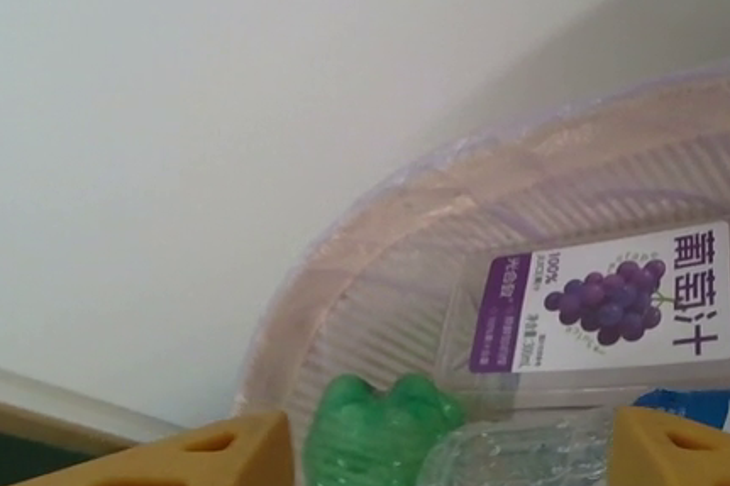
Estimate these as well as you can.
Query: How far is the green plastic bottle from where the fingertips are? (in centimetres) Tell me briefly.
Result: It's 16.0 cm.
